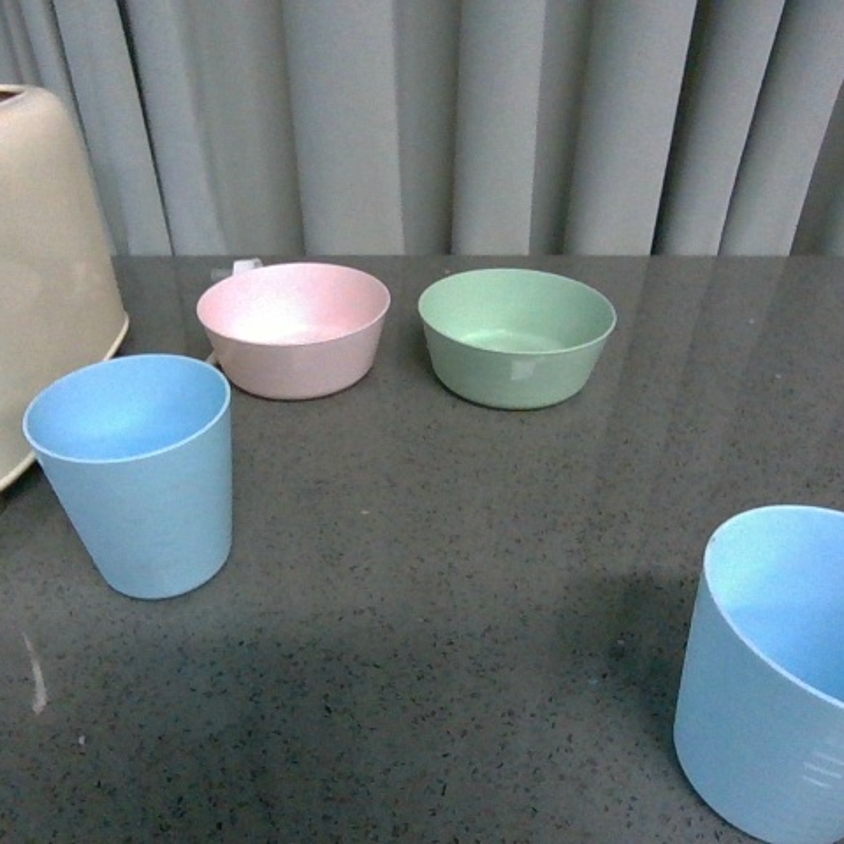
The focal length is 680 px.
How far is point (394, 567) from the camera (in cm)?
30.8
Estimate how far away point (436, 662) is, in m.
0.266
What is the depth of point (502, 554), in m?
0.315
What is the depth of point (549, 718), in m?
0.247
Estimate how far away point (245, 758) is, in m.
0.234
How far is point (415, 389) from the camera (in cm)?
43.6
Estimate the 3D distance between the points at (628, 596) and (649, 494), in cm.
7.4
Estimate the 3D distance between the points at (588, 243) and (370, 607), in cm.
44.6
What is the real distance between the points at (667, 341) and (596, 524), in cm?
21.6
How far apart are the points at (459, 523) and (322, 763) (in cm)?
13.2
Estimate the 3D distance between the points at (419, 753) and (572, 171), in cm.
52.7
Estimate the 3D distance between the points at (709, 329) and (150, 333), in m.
0.412
